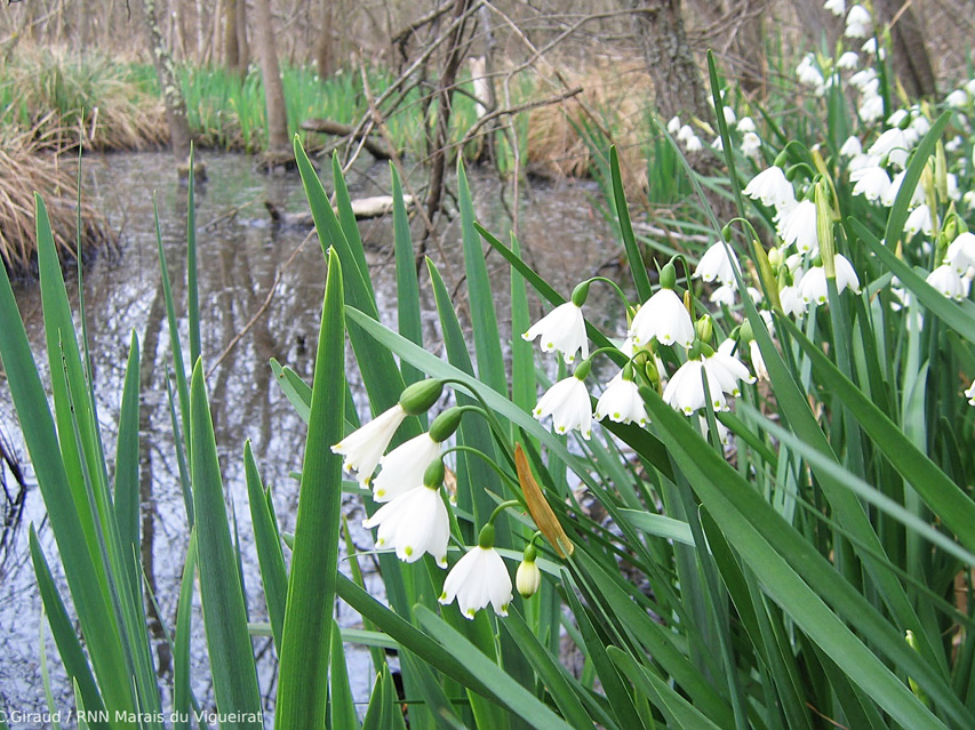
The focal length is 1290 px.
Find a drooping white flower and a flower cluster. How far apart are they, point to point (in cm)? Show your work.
Drooping white flower: pixel (414, 526), depth ≈ 42.9 cm
Flower cluster: pixel (426, 502), depth ≈ 43.0 cm
Gap in the image plane ≈ 0.9 cm
Depth gap = 43.0 − 42.9 = 0.1 cm
Total distance = √(gap in the image plane² + depth gap²) = √(0.9² + 0.1²) = 0.9 cm
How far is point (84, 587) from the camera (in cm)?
45.1
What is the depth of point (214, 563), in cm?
43.8
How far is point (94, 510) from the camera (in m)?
0.463
